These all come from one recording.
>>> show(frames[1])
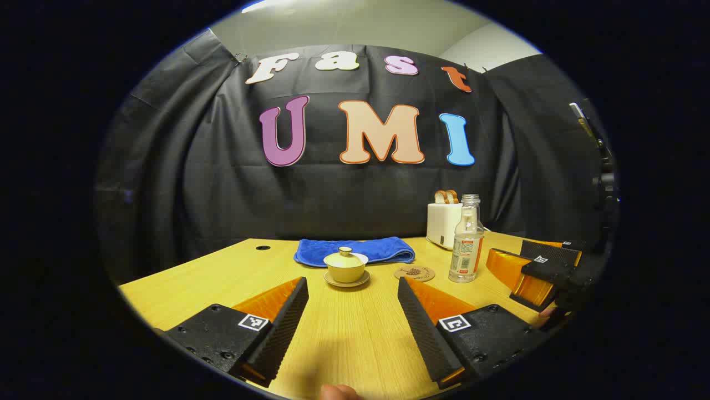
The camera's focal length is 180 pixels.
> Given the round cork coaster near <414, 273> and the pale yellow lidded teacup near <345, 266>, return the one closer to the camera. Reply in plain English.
Pretty sure it's the pale yellow lidded teacup.
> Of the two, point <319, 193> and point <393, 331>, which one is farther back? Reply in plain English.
Point <319, 193> is the more distant one.
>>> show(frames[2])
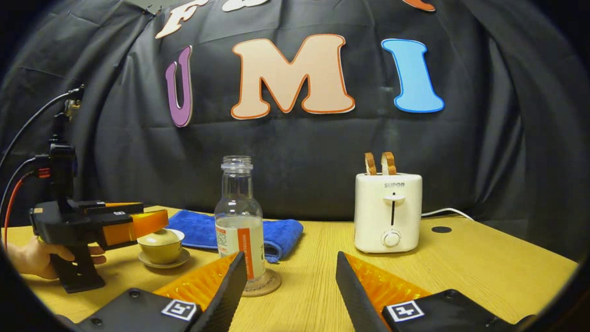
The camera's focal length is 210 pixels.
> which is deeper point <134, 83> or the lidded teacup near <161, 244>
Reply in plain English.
Point <134, 83> is further away.
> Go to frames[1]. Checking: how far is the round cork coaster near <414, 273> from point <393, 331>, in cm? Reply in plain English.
20.3 cm or so.
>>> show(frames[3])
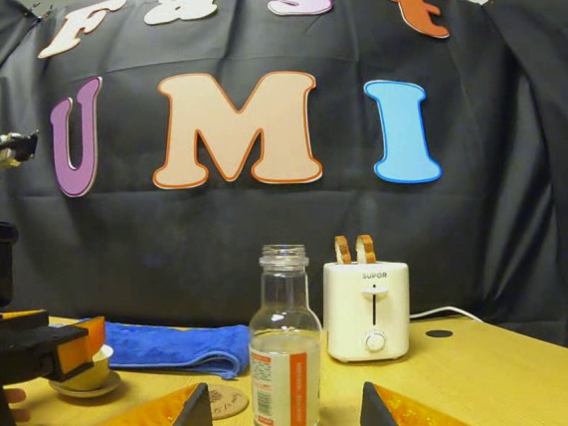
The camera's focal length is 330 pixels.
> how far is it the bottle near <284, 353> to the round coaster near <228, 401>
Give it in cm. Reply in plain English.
Best guess: 18.2 cm.
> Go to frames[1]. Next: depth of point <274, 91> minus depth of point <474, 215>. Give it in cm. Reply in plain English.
37.6 cm.
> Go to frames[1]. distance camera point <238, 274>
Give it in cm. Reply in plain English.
I'd say 31.0 cm.
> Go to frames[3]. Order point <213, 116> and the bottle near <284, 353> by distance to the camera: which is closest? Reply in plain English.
Pretty sure it's the bottle near <284, 353>.
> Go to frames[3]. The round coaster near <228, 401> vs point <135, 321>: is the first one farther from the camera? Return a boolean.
false
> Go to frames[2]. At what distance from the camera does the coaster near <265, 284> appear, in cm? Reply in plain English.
That's 28.0 cm.
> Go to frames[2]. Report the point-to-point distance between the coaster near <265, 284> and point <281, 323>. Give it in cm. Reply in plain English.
That's roughly 10.0 cm.
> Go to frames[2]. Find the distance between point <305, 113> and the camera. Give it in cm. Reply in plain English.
Looks like 62.5 cm.
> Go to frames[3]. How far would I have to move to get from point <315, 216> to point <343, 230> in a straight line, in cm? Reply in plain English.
It comes to 7.5 cm.
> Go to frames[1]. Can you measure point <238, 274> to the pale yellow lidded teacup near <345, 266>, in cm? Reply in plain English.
I'd say 25.3 cm.
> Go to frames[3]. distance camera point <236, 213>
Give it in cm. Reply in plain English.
Looks like 72.5 cm.
